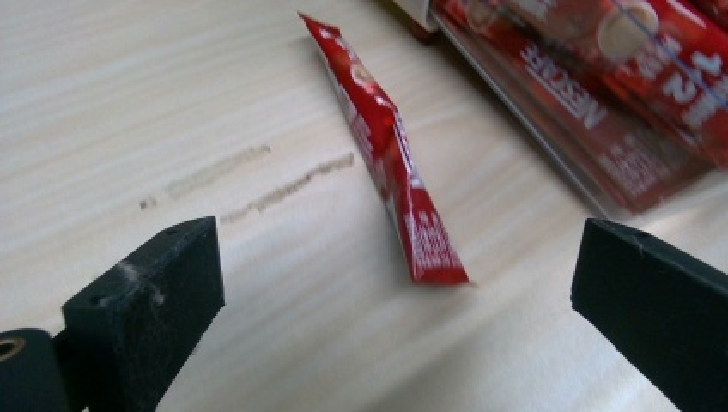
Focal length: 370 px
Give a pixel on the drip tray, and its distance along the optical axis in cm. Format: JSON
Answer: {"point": null, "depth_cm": null}
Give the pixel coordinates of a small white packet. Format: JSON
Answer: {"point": null}
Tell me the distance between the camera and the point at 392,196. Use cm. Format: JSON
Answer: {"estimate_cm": 14.1}
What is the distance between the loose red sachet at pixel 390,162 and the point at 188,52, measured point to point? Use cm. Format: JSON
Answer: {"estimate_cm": 12.9}
